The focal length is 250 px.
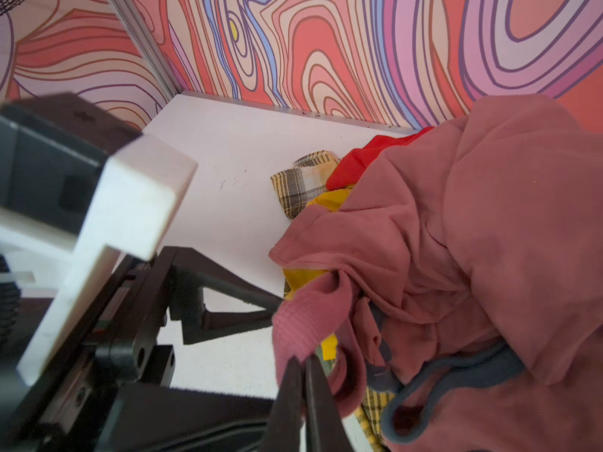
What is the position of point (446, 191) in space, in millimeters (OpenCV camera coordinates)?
(117, -26, 205)

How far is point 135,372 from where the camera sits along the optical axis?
110 millimetres

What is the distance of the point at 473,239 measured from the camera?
0.595 feet

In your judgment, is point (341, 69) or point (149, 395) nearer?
point (149, 395)

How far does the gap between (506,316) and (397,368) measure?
82 mm

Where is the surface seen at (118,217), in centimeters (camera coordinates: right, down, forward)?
(-5.3, -0.2, 7.3)

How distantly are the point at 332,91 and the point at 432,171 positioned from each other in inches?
13.84

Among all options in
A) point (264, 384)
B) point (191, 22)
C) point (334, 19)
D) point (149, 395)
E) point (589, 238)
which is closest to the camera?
point (149, 395)

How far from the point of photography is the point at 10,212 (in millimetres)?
69

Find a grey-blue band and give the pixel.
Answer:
[461, 372]

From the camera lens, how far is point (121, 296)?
0.404 feet

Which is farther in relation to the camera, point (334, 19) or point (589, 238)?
point (334, 19)

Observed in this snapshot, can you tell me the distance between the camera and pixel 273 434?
6.0 cm

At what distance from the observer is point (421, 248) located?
0.696 feet

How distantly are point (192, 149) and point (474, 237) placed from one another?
53.9 cm

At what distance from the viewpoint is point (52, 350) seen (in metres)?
0.09

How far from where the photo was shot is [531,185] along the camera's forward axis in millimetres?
170

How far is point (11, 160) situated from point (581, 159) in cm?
28.2
